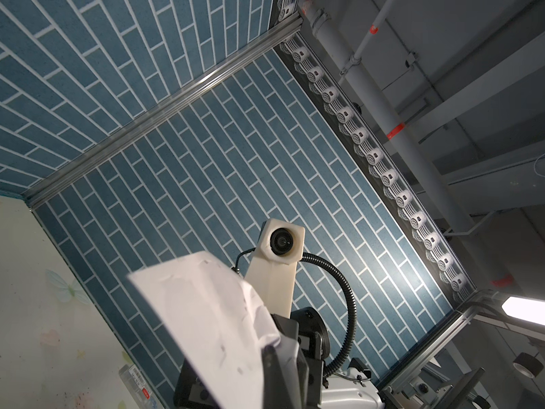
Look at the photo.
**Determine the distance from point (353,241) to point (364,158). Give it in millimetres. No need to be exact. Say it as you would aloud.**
Two hundred sixty-six millimetres

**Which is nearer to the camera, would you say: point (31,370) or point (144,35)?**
Point (31,370)

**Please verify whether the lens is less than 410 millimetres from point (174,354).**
Nope

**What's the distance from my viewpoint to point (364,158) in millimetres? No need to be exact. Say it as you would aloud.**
Eight hundred millimetres

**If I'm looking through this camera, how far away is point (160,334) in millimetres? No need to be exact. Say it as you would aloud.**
Six hundred six millimetres

